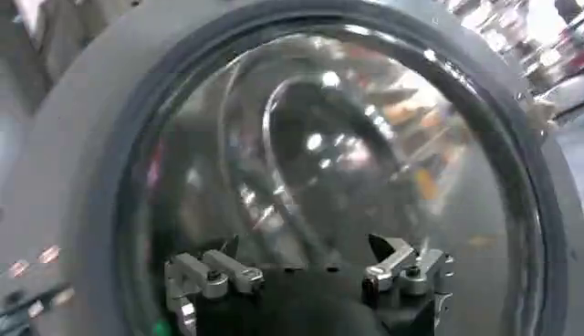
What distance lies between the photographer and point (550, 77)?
10.656 ft

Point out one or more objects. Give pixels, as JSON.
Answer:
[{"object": "glass bowl", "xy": [319, 163]}]

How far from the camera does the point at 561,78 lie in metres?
3.210
